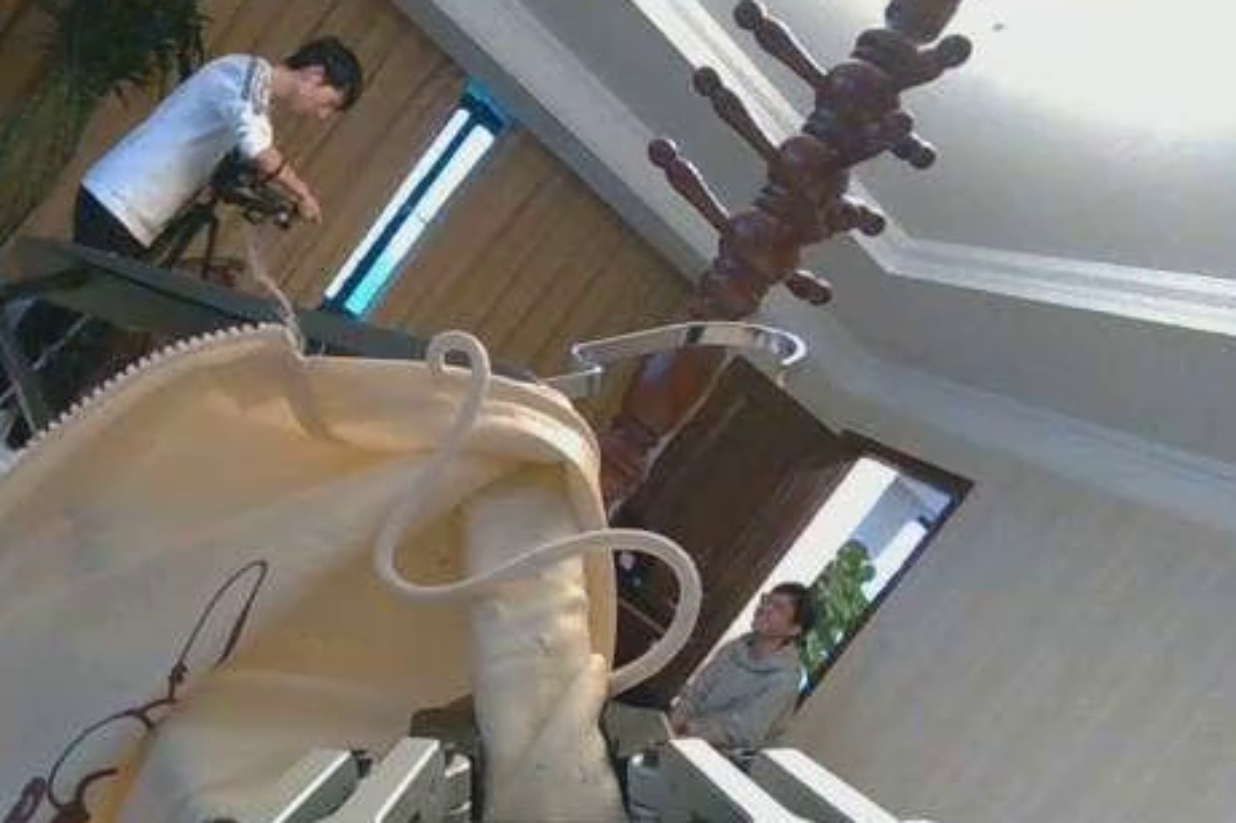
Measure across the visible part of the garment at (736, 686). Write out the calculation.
True size ≈ 36.8 cm
Edge pixels: (700, 669), (789, 713)
Size in the image = √((789 − 700)² + (713 − 669)²) = 99 px
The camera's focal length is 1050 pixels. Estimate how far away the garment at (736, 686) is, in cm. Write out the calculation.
Depth = focal length × true size / size in the image = 1050 × 36.8 / 99 = 390.3 cm
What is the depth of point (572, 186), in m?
5.387
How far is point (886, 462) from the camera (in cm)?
512.6
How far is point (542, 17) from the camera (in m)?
4.242
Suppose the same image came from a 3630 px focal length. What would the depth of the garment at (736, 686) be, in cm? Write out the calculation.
Depth = focal length × true size / size in the image = 3630 × 36.8 / 99 = 1349.3 cm
